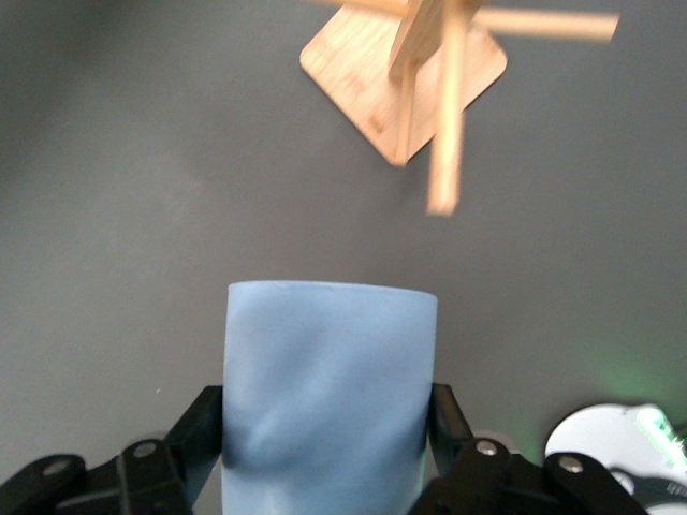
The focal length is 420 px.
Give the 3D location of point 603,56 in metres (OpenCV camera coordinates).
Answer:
(0.271, -0.214, 0.434)

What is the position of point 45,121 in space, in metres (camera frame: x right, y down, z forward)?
(-0.350, -0.160, 0.478)

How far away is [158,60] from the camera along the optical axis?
45.3 centimetres

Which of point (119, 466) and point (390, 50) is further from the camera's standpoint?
point (390, 50)

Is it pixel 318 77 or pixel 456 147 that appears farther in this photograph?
pixel 318 77

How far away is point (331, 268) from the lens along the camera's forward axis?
0.521m

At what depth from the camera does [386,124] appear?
17.97 inches

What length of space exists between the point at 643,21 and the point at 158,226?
582 millimetres

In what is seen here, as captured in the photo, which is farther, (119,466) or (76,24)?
(76,24)

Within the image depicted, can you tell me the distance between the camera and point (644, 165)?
0.466m

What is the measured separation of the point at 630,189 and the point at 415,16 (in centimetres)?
40.9

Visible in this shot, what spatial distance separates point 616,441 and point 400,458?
0.530 metres

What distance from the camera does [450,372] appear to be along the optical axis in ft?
1.838

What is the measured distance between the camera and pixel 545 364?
55.0 centimetres

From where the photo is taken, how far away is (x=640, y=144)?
18.08 inches

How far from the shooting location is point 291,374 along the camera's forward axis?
0.394ft

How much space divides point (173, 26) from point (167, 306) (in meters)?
0.334

